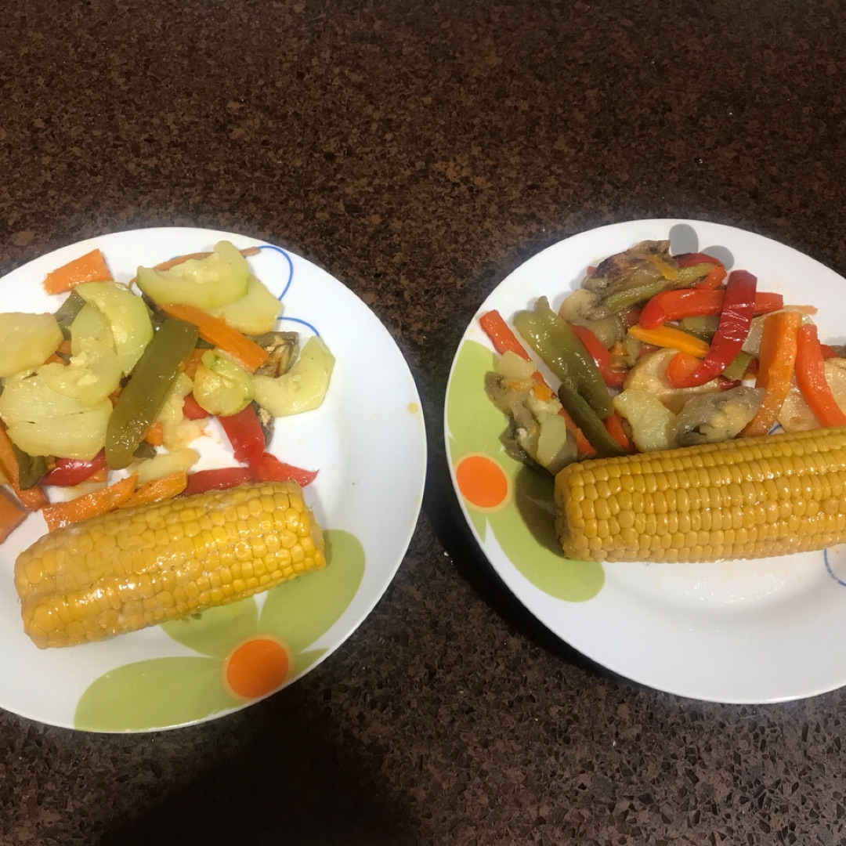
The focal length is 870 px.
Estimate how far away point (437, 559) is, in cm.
46.2
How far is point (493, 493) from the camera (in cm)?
42.9
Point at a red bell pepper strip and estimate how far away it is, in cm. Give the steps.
Location: (697, 305)
Edge pixels: (641, 311), (783, 298)
Size in pixels = sqrt((783 - 641)^2 + (311 - 298)^2) = 143 px
True size ≈ 7.9 cm
Distance from the camera = focal length * true size / size in pixels = 870 * 7.9 / 143 = 48.1 cm
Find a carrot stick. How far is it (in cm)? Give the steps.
Location: (775, 368)
Edge pixels: (761, 434), (786, 311)
Size in pixels = sqrt((786 - 761)^2 + (434 - 311)^2) = 126 px
True size ≈ 6.8 cm
Distance from the camera = focal length * true size / size in pixels = 870 * 6.8 / 126 = 47.0 cm
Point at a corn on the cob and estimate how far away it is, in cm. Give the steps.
Location: (164, 561)
Edge pixels: (22, 599), (314, 520)
Size in pixels = sqrt((314 - 22)^2 + (599 - 520)^2) = 302 px
True size ≈ 13.8 cm
Distance from the camera = focal length * true size / size in pixels = 870 * 13.8 / 302 = 39.8 cm
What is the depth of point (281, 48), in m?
0.606
